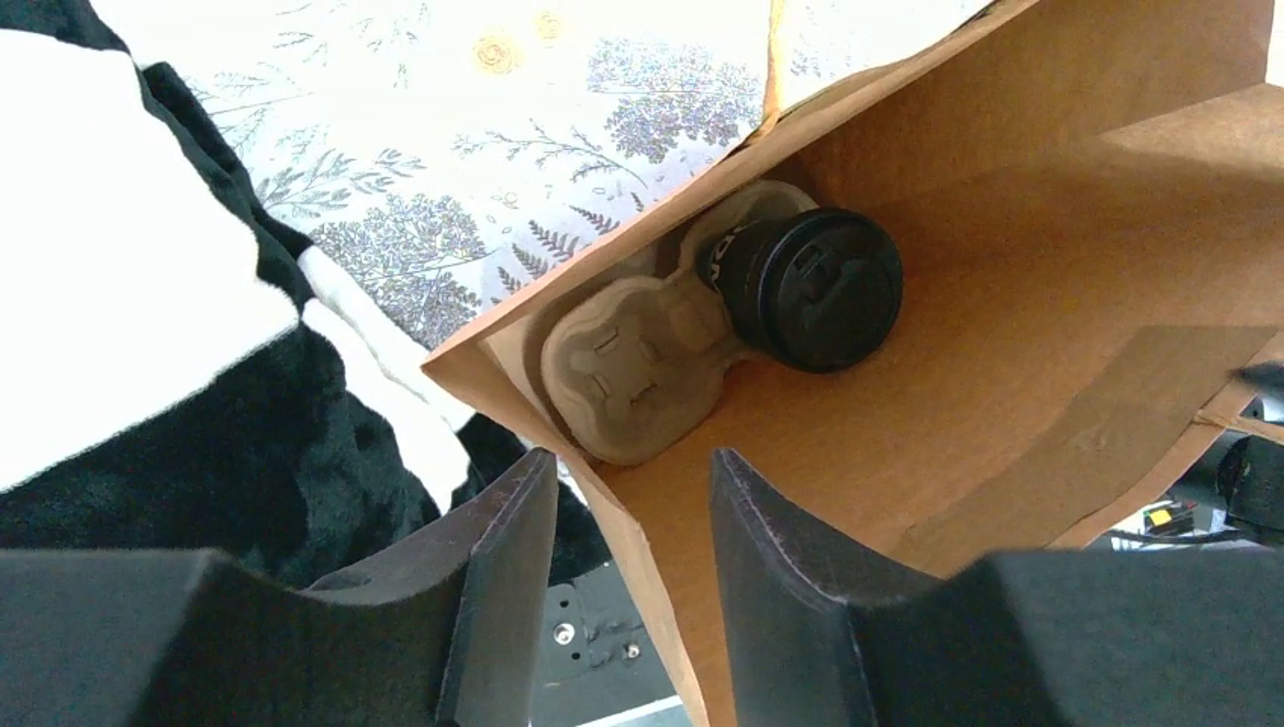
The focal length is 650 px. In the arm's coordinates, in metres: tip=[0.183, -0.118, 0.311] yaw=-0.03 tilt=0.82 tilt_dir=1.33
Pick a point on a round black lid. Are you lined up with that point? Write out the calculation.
Round black lid: pixel (836, 279)
Spot straight below the gripper: (547, 370)
Offset right in the picture ~ 0.143 m
Offset up in the picture ~ 0.052 m
Picture right, in the arm's axes = (cos(yaw), sin(yaw)) = (cos(-0.03), sin(-0.03)) = (1.000, -0.030)
Picture up, in the arm's axes = (-sin(yaw), cos(yaw)) = (0.030, 1.000)
Move = offset right * picture right + offset up * picture up = 0.143 * (1.000, -0.030) + 0.052 * (0.030, 1.000) = (0.145, 0.048) m
New position = tip + move = (0.183, -0.118) + (0.145, 0.048) = (0.328, -0.070) m
Length of the move = sqrt(0.145**2 + 0.048**2) = 0.153 m
Lined up (within 0.02 m)? 0.153 >= 0.02, so no
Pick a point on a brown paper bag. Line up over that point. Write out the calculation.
Brown paper bag: pixel (1059, 152)
Spot straight below the gripper: (547, 370)
Offset right in the picture ~ 0.180 m
Offset up in the picture ~ 0.095 m
Picture right, in the arm's axes = (cos(yaw), sin(yaw)) = (cos(-0.03), sin(-0.03)) = (1.000, -0.030)
Picture up, in the arm's axes = (-sin(yaw), cos(yaw)) = (0.030, 1.000)
Move = offset right * picture right + offset up * picture up = 0.180 * (1.000, -0.030) + 0.095 * (0.030, 1.000) = (0.183, 0.090) m
New position = tip + move = (0.183, -0.118) + (0.183, 0.090) = (0.366, -0.028) m
Length of the move = sqrt(0.183**2 + 0.090**2) = 0.204 m
Lined up before the move (within 0.02 m)? 0.204 >= 0.02, so no
